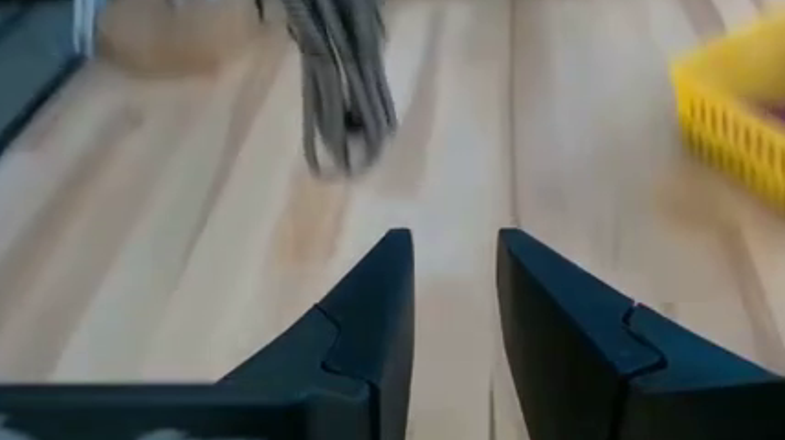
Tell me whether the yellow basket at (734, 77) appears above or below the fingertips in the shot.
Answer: Above
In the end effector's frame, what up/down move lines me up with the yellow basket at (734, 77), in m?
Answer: Down: 0.024 metres
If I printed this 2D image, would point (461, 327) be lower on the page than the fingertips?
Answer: Yes
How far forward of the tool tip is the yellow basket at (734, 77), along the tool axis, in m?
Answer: 0.261 metres
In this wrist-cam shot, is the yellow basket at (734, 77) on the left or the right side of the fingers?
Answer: Right
